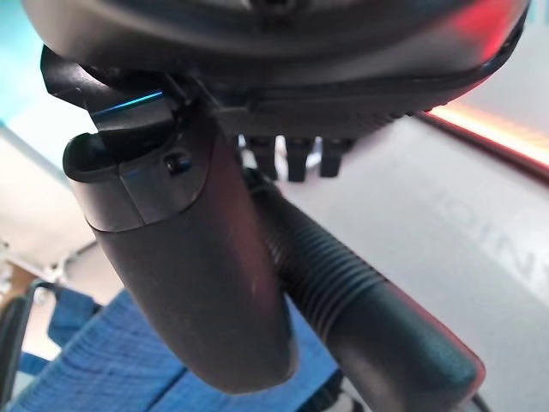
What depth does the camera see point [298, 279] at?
7.8 cm
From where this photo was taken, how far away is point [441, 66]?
5.3 cm
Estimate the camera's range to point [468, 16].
4.4 cm
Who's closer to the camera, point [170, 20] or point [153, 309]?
point [170, 20]
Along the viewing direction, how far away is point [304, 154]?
11.0 cm
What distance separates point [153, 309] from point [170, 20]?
6.1 cm
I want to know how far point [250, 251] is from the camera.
6.6 cm
